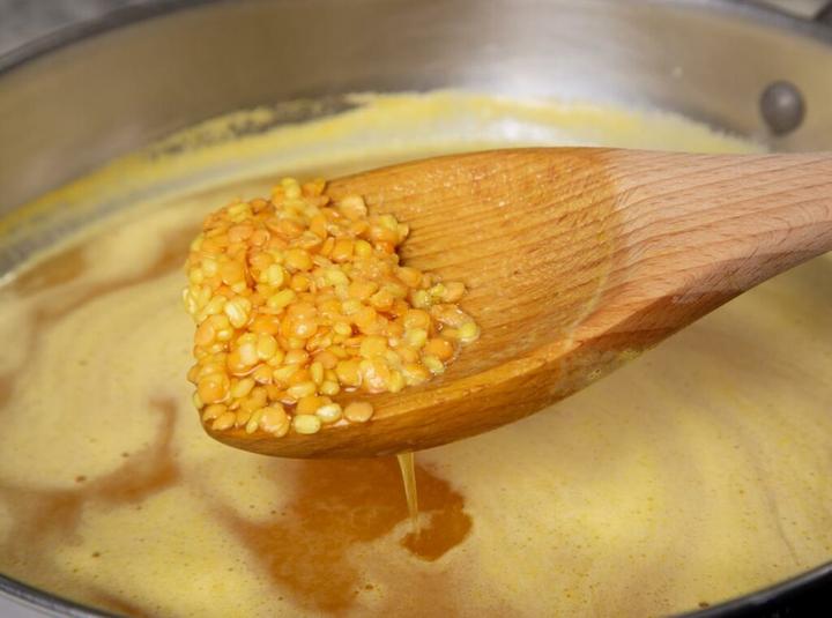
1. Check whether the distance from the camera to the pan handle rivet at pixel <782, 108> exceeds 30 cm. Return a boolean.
true
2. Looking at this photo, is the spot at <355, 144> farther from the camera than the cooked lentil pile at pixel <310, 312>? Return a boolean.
true
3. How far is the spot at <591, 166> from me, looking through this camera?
32.1 cm
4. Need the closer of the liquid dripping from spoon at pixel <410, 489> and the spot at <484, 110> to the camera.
the liquid dripping from spoon at pixel <410, 489>
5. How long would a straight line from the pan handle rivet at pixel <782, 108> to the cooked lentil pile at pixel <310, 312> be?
15.0 cm
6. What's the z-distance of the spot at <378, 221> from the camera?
32.1 cm
